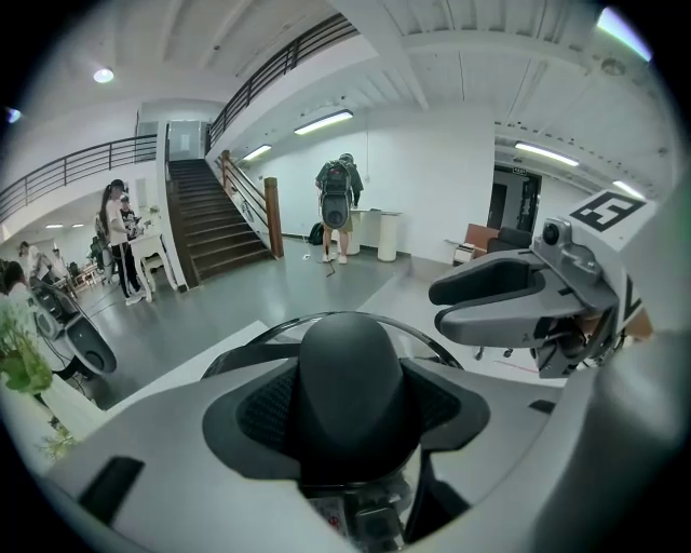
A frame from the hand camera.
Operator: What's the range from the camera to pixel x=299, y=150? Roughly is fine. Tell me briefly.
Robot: 10ft, roughly.
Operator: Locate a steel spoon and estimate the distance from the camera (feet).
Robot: I can't see the steel spoon here.
